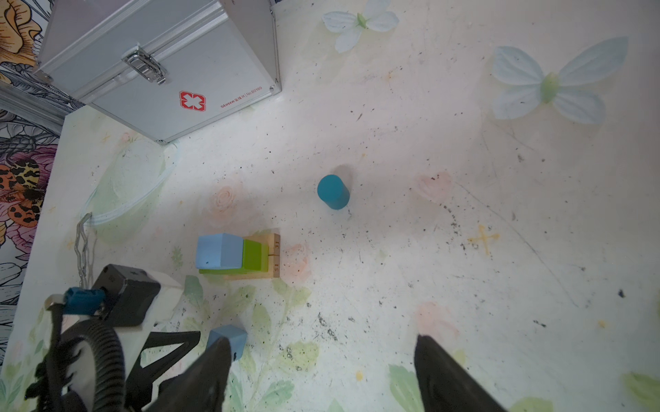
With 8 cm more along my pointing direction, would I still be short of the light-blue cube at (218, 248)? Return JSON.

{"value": true}

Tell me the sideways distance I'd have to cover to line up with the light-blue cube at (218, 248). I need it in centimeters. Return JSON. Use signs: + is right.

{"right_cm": -9}

